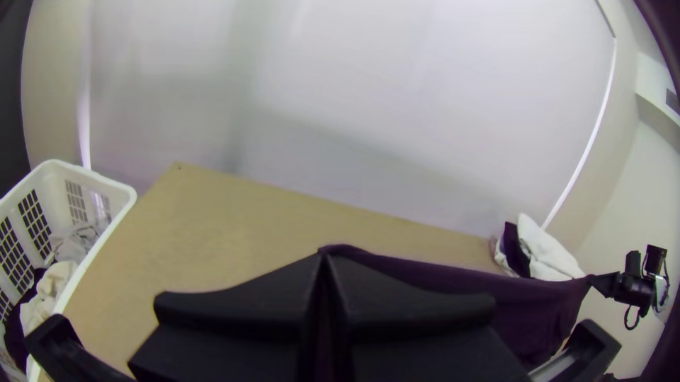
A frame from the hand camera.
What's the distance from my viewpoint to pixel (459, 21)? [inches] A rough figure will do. That's 16 in.
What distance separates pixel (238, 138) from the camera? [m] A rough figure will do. Pixel (238, 138) sits about 0.58 m away.
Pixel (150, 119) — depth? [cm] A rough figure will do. Estimated at 51 cm.
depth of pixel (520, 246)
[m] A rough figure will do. I'd estimate 0.52 m.
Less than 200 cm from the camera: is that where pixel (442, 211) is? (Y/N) Y
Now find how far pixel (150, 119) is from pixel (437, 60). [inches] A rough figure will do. 30 in
